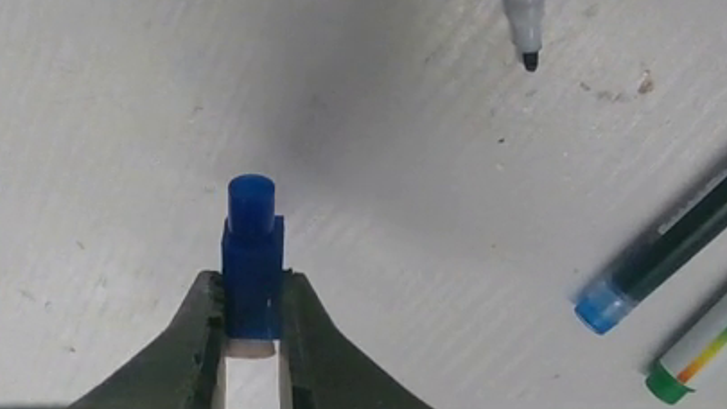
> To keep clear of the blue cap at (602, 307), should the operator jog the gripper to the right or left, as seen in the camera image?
left
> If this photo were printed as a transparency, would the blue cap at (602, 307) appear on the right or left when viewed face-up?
right
